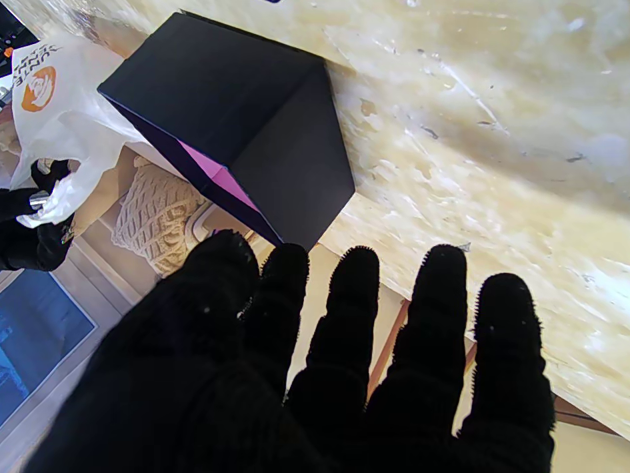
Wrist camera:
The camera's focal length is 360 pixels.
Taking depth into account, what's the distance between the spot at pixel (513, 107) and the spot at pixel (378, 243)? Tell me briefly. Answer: About 239 mm.
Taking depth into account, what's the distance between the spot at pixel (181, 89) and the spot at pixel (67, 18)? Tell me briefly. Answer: About 380 mm.
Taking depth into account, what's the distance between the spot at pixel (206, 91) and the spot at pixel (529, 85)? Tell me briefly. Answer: About 153 mm.
